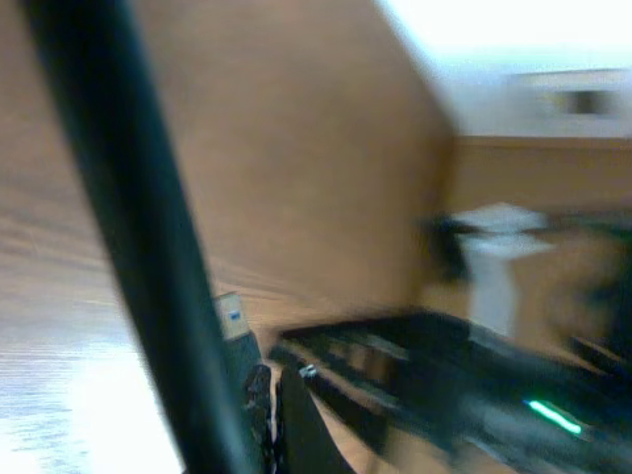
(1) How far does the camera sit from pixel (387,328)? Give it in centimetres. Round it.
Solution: That's 20 cm.
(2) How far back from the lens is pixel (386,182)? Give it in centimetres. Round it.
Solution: Roughly 67 cm.
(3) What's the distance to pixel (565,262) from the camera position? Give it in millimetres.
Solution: 772 mm, roughly.
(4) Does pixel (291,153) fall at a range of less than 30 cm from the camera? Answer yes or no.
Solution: No.
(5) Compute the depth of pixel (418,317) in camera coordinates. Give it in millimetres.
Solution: It's about 190 mm away.
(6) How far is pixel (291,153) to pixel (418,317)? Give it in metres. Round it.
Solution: Roughly 0.32 m.
